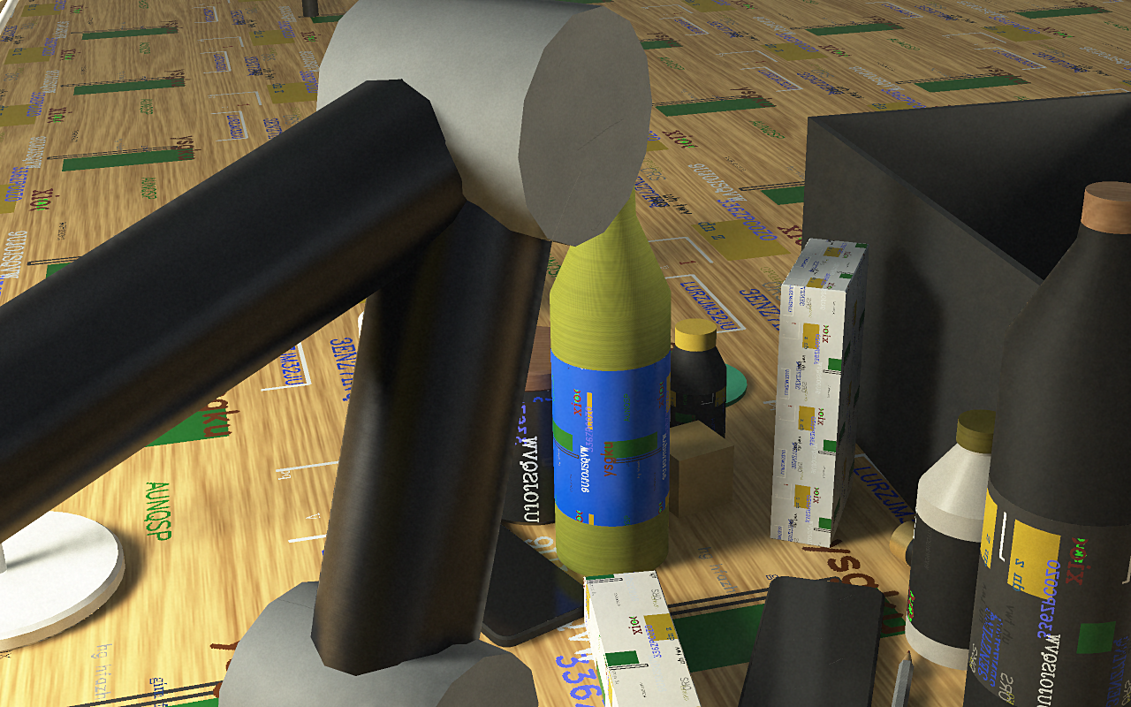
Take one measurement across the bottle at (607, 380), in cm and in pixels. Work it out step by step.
Actual size ~ 7.4 cm
Opposite edges: (551, 380), (670, 380)
Size in pixels = 670 - 551 = 119 px
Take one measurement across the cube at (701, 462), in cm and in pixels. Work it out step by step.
Actual size ~ 6.4 cm
Opposite edges: (700, 511), (702, 423)
Size in pixels = sqrt((702 - 700)**2 + (511 - 423)**2) = 88 px
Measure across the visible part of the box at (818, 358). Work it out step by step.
Actual size ~ 20.5 cm
Opposite edges: (806, 544), (827, 240)
Size in pixels = sqrt((827 - 806)**2 + (544 - 240)**2) = 305 px
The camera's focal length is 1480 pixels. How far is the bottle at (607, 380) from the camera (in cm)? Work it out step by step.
Depth = focal length * actual size / size in pixels = 1480 * 7.4 / 119 = 92.0 cm
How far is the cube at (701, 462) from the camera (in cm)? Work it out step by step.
Depth = focal length * actual size / size in pixels = 1480 * 6.4 / 88 = 107.6 cm
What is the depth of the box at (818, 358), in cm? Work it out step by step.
Depth = focal length * actual size / size in pixels = 1480 * 20.5 / 305 = 99.5 cm
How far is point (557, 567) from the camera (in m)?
0.964
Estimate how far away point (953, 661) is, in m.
0.870
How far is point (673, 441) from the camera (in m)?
1.042
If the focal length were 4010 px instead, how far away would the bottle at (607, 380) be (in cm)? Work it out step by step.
Depth = focal length * actual size / size in pixels = 4010 * 7.4 / 119 = 249.4 cm
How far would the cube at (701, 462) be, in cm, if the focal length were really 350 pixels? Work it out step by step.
Depth = focal length * actual size / size in pixels = 350 * 6.4 / 88 = 25.5 cm
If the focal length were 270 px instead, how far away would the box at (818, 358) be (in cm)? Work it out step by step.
Depth = focal length * actual size / size in pixels = 270 * 20.5 / 305 = 18.1 cm
